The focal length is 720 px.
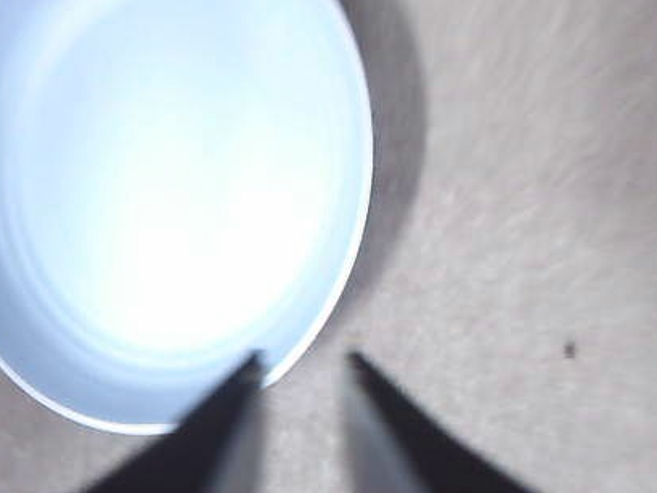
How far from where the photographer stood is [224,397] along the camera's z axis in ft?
0.36

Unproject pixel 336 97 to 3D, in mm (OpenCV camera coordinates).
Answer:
(3, -54, 260)

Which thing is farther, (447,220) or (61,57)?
(61,57)

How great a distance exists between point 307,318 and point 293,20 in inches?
4.36

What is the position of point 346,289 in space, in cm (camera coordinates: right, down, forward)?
(0.6, 1.6, 26.1)

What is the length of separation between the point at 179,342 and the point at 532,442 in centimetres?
13.7

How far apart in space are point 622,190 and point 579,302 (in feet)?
0.12

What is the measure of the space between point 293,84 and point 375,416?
186 millimetres

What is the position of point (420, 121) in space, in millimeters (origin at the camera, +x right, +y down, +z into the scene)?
(31, -43, 249)

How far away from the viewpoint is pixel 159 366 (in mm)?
284

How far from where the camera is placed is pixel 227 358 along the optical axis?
10.92 inches

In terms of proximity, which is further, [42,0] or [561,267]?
[42,0]

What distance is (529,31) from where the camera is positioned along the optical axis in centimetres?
23.4

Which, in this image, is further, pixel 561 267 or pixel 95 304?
pixel 95 304

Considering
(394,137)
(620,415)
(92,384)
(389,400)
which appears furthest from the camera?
(92,384)

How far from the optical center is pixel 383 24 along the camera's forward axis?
10.00 inches

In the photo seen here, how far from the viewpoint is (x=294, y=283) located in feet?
0.88

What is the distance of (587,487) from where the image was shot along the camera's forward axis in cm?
22.9

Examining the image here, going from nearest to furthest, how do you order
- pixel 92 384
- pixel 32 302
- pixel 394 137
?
1. pixel 394 137
2. pixel 92 384
3. pixel 32 302

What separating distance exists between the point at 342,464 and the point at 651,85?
0.16 metres

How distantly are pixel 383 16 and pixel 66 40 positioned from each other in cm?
14.4

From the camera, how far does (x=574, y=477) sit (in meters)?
0.23

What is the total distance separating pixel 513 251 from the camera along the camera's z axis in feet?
0.78
